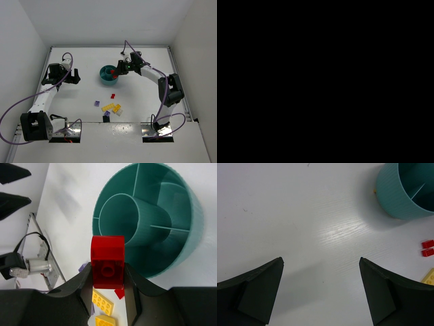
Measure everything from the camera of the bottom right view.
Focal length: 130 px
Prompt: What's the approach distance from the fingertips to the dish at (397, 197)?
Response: ~139 millimeters

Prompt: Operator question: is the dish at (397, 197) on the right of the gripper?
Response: yep

